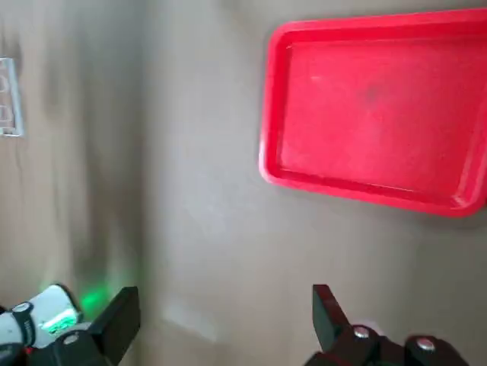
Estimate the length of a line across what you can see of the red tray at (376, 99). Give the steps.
Actual span: about 26.6 cm
Opposite edges: (373, 17), (373, 202)
Apparent span = 202 - 17 = 185 px
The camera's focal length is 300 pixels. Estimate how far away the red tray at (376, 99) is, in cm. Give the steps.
Distance from the camera = focal length * actual span / apparent span = 300 * 26.6 / 185 = 43.1 cm
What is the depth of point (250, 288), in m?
0.626
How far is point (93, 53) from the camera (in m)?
0.711
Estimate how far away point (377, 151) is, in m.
0.463
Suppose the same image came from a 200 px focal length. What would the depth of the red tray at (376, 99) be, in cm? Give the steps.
Distance from the camera = focal length * actual span / apparent span = 200 * 26.6 / 185 = 28.8 cm
